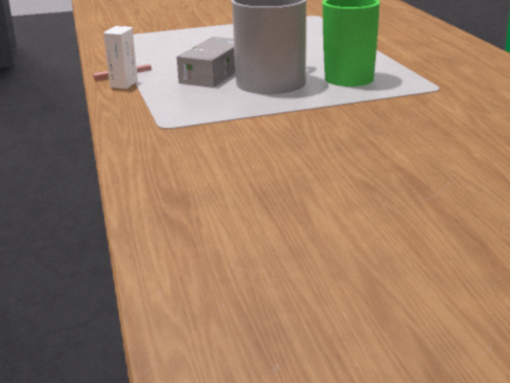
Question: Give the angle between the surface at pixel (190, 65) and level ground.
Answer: Approx. 90°.

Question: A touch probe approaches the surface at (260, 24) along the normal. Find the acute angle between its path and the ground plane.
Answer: Approx. 0°.

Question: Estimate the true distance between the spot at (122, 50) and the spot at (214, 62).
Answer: Approx. 4.4 inches.

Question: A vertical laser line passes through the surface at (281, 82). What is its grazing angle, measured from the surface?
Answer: Approx. 1°.

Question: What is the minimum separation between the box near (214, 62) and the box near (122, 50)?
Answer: Approx. 2.1 inches.

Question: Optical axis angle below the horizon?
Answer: Approx. 27°.

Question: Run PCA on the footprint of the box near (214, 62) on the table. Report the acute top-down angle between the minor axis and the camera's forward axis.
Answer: Approx. 66°.

